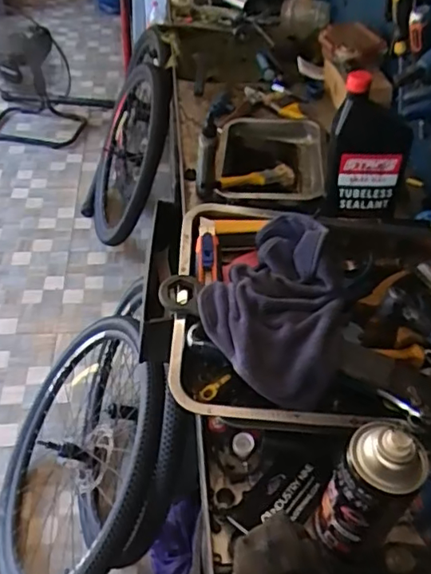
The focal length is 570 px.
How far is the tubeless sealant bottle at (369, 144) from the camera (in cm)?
80.5
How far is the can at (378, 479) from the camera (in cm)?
49.6
